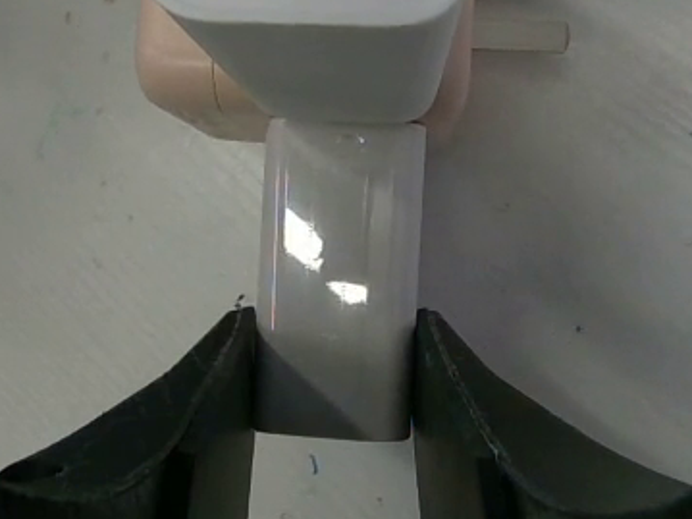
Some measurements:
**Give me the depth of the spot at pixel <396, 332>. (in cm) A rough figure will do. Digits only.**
13

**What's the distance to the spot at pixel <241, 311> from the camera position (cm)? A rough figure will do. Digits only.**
14

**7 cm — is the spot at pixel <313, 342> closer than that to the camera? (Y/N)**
N

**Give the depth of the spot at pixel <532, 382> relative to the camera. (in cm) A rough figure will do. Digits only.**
18

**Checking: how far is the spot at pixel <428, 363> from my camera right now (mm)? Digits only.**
116

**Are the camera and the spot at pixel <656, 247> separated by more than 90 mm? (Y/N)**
Y

